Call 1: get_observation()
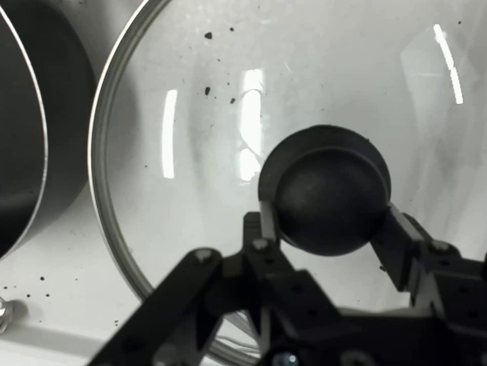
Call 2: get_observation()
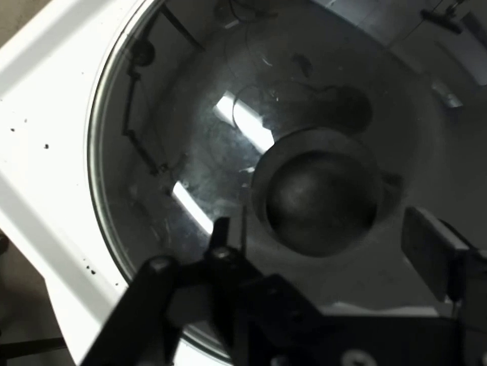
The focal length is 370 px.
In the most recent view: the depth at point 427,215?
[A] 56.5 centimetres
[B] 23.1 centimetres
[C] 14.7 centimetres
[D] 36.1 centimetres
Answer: [C]
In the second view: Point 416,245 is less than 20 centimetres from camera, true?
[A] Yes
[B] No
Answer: [A]
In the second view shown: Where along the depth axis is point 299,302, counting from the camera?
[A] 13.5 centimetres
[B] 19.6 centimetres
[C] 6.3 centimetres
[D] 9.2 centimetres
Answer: [D]
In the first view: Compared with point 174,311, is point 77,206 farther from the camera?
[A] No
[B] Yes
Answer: [B]
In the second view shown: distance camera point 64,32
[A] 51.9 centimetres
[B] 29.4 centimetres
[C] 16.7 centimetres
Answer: [B]
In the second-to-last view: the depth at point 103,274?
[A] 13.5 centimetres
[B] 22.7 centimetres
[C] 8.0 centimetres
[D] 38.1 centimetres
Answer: [D]
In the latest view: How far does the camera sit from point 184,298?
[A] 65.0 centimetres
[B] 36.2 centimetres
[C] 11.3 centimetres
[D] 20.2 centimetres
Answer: [C]
